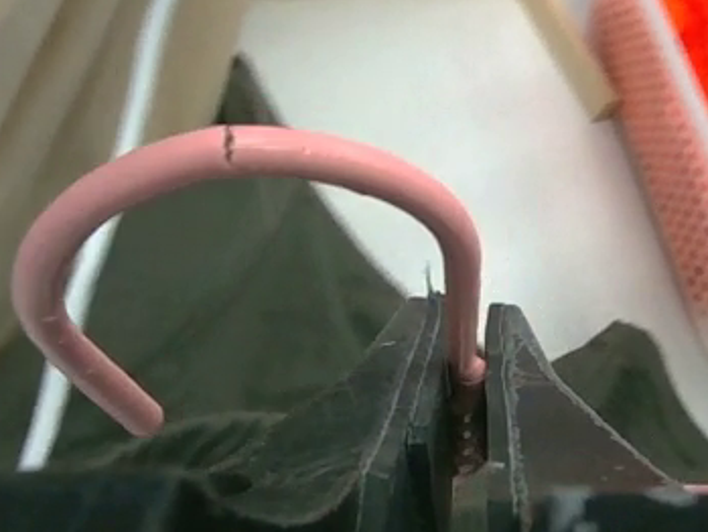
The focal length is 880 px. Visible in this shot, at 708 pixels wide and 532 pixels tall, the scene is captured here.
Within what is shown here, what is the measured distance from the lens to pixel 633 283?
51.9 cm

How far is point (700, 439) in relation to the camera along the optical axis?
46.5cm

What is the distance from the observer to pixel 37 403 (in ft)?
1.108

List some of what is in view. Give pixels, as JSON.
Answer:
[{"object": "pink hanger", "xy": [238, 151]}]

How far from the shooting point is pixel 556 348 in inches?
18.79

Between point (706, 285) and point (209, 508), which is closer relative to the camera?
point (209, 508)

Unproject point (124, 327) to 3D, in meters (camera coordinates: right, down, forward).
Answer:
(-0.092, 0.025, 0.385)

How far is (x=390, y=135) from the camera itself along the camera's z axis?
522 mm

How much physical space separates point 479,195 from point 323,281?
5.25 inches

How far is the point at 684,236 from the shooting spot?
1.655 feet

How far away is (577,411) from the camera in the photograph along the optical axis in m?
0.092

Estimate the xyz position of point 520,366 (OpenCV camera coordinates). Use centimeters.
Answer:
(2.1, 1.2, 10.7)

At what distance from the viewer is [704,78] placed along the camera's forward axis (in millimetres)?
507

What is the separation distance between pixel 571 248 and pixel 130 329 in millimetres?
260

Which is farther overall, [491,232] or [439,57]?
[439,57]

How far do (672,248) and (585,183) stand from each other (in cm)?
6.9

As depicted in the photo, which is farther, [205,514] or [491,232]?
[491,232]

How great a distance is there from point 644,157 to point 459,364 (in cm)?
47.4
